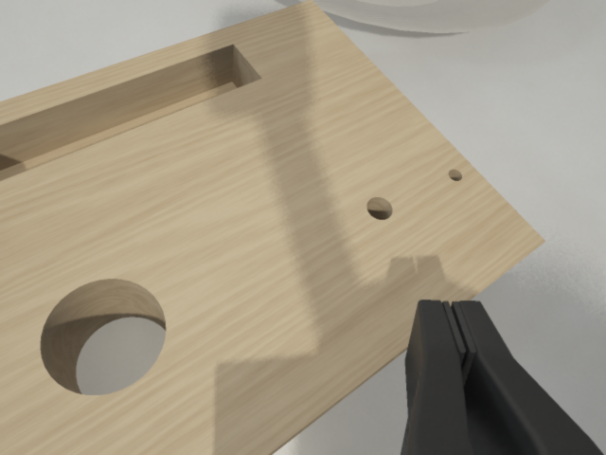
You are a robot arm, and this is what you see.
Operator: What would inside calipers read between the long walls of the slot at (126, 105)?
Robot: 18 millimetres
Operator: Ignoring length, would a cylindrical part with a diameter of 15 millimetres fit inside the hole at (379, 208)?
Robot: no
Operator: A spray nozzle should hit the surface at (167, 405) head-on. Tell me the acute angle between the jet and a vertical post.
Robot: 0°
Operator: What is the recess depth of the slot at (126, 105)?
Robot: 17 millimetres
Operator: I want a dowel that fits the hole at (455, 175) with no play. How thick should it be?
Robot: 5 millimetres
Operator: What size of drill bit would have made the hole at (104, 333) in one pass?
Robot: 28 millimetres
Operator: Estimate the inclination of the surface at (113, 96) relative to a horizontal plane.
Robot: 90°
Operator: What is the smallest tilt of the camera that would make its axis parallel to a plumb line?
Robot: 30°
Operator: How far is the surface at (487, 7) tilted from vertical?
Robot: 61°
